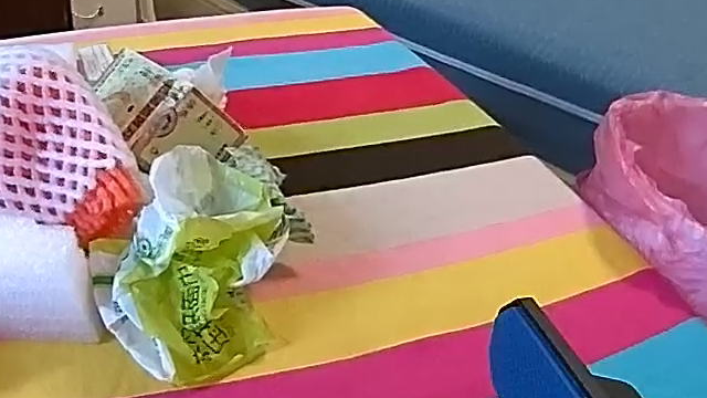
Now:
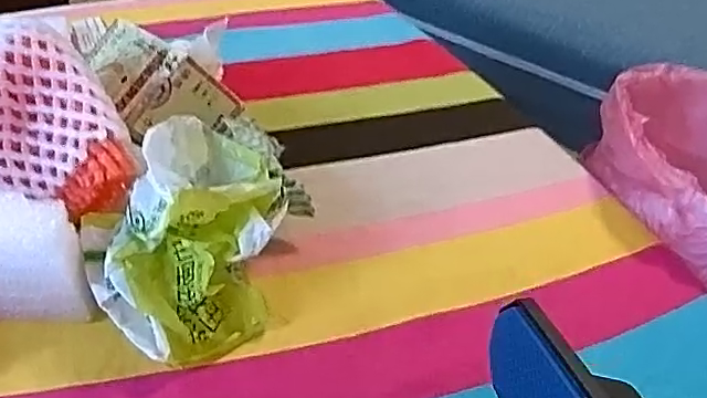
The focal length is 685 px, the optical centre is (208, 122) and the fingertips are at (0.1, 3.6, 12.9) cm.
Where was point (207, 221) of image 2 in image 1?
[211, 248]
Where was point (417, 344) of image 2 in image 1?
[410, 366]
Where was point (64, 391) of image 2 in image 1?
out of view
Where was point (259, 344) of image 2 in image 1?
[260, 365]
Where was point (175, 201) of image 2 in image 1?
[180, 229]
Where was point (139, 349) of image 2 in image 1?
[146, 370]
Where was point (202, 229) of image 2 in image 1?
[207, 255]
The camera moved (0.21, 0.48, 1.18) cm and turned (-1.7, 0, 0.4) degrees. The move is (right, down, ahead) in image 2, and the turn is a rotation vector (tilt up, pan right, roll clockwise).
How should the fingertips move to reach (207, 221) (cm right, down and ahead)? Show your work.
In image 1: (211, 248)
Lens distortion: small
With the camera's turn undone = (211, 248) rotated by (1.7, 0, -0.4) degrees = (212, 227)
Parallax in y = 227 - 221 = 6 px, too small to triangulate
Estimated depth ~ 26.1 cm
Right of the camera = (x - centre x) * depth / focal length = (207 - 208) * 26.1 / 685 = 0.0 cm
Down from the camera = (y - centre y) * depth / focal length = (221 - 122) * 26.1 / 685 = 3.8 cm
Offset = (right, down, depth) - fingertips = (0.0, 3.8, 26.1) - (0.1, 3.6, 12.9) = (-0.1, 0.2, 13.2) cm
Between the fingers? no
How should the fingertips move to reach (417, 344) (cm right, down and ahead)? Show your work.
In image 1: (410, 366)
Lens distortion: too large to triangulate
Estimated depth ~ 25.8 cm
Right of the camera ~ 8.4 cm
Down from the camera ~ 9.0 cm
Offset = (right, down, depth) - fingertips = (8.4, 9.0, 25.8) - (0.1, 3.6, 12.9) = (8.3, 5.4, 12.9) cm
Between the fingers? no
